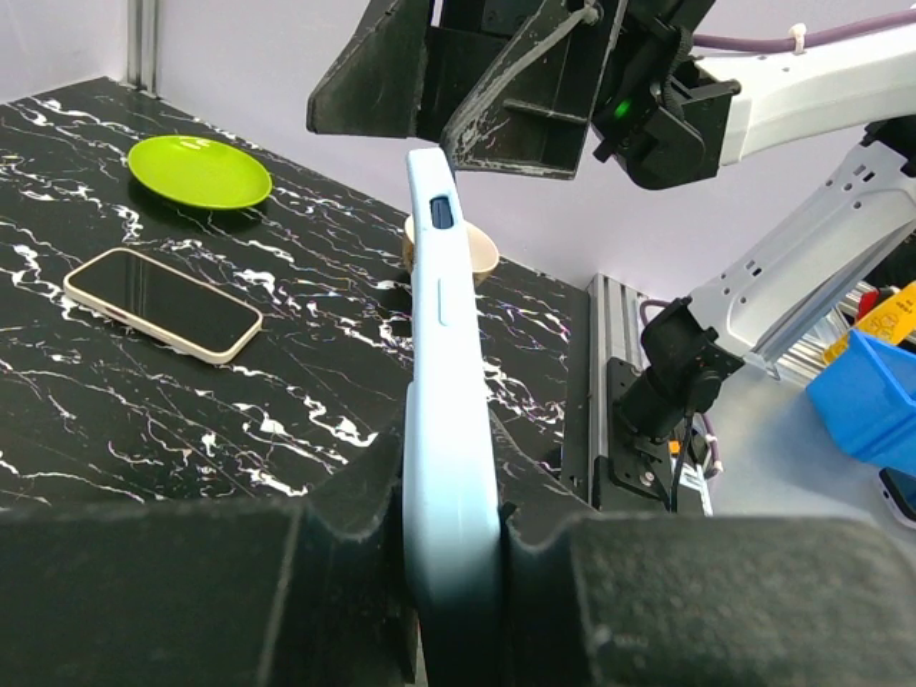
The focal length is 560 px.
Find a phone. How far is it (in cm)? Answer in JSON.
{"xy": [135, 289], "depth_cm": 48.2}
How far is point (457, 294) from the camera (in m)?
0.111
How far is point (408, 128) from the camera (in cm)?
26.1
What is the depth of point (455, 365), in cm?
9.5
